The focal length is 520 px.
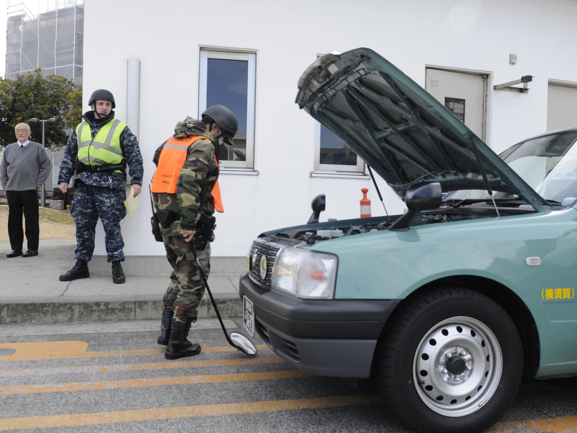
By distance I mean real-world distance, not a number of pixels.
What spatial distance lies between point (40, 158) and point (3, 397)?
5.46 metres

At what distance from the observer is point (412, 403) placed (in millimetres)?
2426

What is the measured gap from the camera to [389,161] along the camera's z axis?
3.84 meters

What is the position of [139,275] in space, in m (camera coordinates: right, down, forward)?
(-1.90, 0.75, 6.64)

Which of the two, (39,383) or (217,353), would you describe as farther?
(217,353)

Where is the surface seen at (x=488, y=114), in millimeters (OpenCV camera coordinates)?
(3094, -1576, 7892)

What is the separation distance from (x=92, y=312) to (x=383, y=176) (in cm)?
304

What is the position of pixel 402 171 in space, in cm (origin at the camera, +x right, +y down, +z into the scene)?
(85, -34, 381)

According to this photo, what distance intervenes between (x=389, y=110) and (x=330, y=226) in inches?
37.2

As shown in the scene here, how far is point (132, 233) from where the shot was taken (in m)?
6.63

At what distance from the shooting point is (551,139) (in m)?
3.45

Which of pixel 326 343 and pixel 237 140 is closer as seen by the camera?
pixel 326 343

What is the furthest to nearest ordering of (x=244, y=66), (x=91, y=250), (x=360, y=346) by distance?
(x=244, y=66), (x=91, y=250), (x=360, y=346)

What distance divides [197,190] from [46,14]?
5236 centimetres

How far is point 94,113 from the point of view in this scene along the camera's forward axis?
226 inches

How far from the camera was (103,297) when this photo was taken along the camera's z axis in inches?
201

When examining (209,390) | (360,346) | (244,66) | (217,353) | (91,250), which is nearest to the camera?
(360,346)

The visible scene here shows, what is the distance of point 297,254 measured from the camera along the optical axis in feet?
8.53

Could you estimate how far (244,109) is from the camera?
283 inches

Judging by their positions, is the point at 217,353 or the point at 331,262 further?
the point at 217,353

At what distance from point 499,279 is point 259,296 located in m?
1.23

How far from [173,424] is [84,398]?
69cm

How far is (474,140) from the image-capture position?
2.63 m
